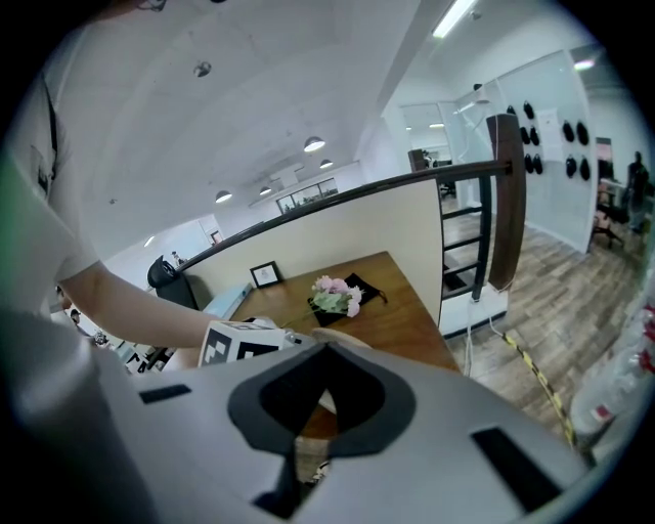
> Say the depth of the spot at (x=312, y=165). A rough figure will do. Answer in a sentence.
Along the camera's viewing axis, the spot at (x=312, y=165) is 547 cm out.
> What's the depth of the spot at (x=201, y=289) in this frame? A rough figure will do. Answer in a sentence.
Looking through the camera, the spot at (x=201, y=289) is about 88 cm away.
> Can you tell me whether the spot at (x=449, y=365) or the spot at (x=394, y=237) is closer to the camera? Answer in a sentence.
Comparing the spot at (x=449, y=365) with the spot at (x=394, y=237), the nearer to the camera is the spot at (x=449, y=365).
